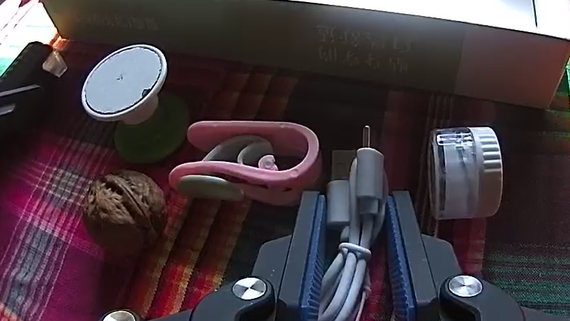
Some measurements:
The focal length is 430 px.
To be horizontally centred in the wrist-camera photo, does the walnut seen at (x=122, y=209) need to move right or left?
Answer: right
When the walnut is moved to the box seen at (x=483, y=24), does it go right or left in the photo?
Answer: right
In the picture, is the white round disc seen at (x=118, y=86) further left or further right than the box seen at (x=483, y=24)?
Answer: left
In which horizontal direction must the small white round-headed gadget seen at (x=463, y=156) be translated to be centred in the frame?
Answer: left
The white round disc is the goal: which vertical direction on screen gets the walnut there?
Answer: up
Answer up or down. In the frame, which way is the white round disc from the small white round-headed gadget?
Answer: up
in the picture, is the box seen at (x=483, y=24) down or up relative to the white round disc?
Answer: up
